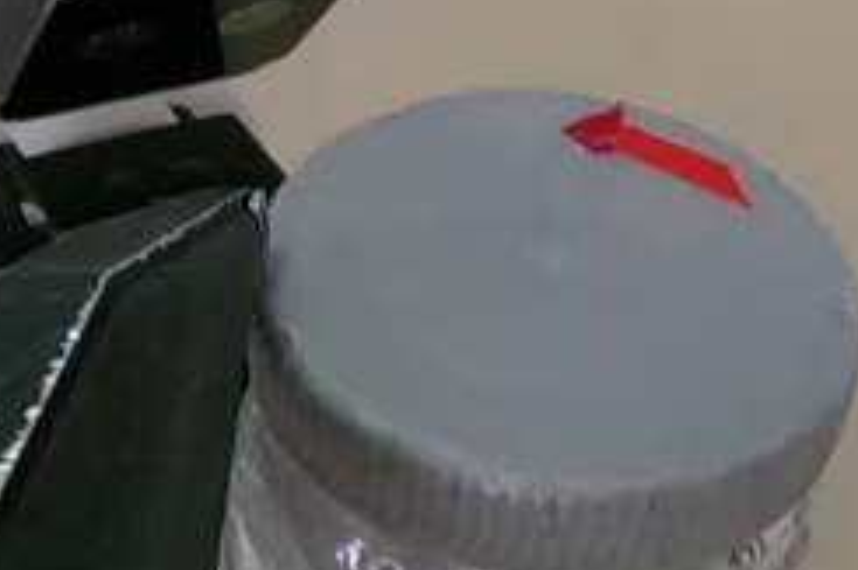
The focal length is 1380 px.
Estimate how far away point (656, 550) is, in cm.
9.8
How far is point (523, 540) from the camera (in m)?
0.092
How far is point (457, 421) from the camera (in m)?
0.092
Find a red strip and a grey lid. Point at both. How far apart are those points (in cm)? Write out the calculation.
Red strip: pixel (604, 131), depth ≈ 12.3 cm
Grey lid: pixel (558, 358), depth ≈ 10.0 cm
Difference in the image plane ≈ 1.7 cm
Depth difference = 12.3 − 10.0 = 2.3 cm
Straight-line distance = √(difference in the image plane² + depth difference²) = √(1.7² + 2.3²) = 2.9 cm
